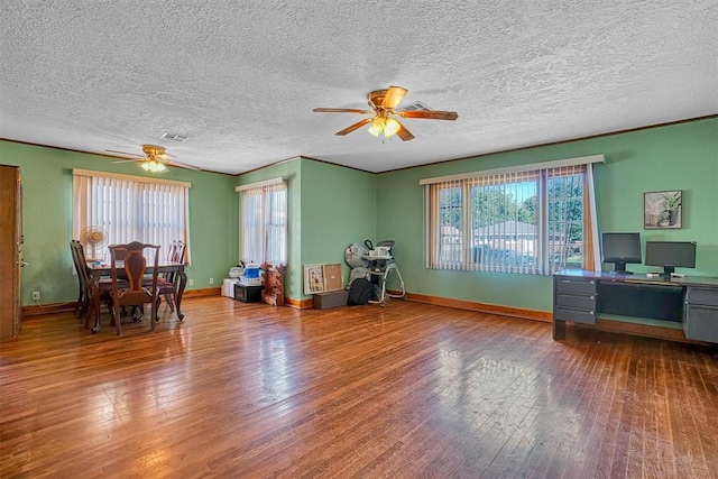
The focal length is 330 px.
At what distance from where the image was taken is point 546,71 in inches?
108

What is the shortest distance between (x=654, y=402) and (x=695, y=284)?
62.3 inches

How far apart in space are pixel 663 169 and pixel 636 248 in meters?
1.01

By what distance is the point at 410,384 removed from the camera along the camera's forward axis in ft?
8.89

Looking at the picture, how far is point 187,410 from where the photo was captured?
2.28 m

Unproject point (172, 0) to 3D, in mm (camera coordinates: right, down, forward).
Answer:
(-1068, -1366, 1903)

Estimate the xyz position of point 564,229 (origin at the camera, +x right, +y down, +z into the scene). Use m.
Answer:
(2.89, -0.14, 4.67)

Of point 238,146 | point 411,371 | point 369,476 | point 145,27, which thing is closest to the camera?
point 369,476

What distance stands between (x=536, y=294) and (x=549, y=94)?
9.65 feet

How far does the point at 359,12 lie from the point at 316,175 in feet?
13.0

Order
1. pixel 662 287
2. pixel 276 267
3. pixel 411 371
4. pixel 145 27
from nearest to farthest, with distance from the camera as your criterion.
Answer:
1. pixel 145 27
2. pixel 411 371
3. pixel 662 287
4. pixel 276 267

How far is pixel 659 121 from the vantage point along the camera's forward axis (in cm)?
391

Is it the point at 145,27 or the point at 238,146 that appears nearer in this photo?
the point at 145,27

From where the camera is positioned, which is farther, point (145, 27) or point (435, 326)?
point (435, 326)

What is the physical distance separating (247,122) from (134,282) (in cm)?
242

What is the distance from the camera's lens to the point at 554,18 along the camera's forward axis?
2076 mm

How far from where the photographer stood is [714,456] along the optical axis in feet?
5.95

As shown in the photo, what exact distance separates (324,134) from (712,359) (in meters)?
4.86

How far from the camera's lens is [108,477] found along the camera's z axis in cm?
162

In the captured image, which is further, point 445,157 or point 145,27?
point 445,157

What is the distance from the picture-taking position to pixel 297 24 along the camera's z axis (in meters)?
2.11

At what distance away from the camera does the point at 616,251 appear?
13.4 feet

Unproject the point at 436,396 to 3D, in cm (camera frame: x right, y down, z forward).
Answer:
(59, 118, 250)
